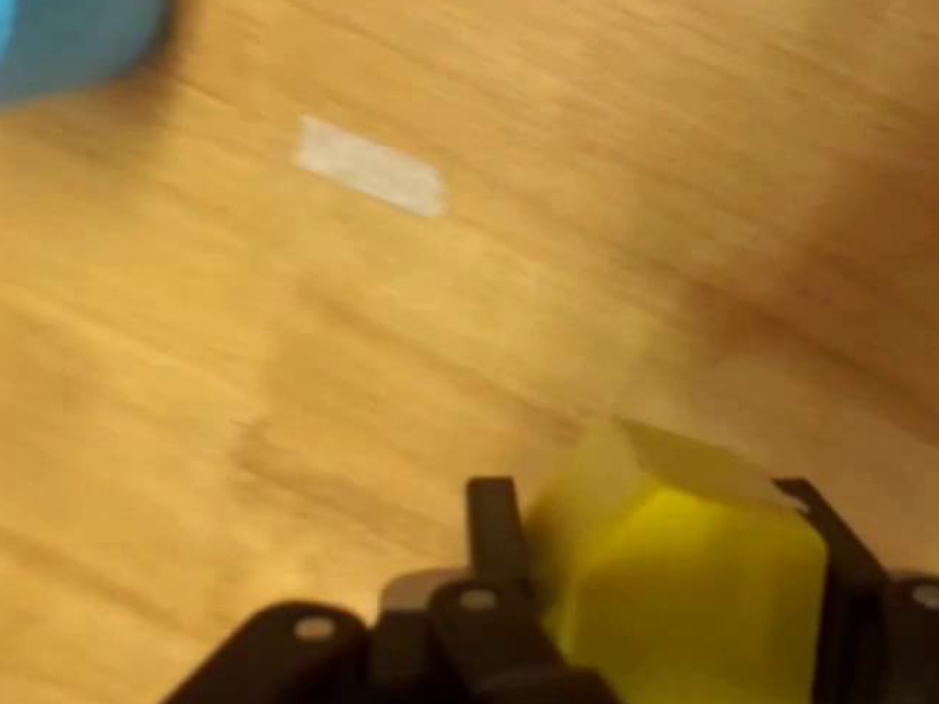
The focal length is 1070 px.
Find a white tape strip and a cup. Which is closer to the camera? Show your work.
White tape strip: pixel (370, 166), depth ≈ 28.5 cm
Cup: pixel (88, 3), depth ≈ 25.1 cm
Comparison: 25.1 < 28.5
Closer: cup
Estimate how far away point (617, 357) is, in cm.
28.3
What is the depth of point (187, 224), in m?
0.304
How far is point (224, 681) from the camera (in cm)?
10.8
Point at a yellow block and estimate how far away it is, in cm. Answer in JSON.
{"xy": [706, 608], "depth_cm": 14.0}
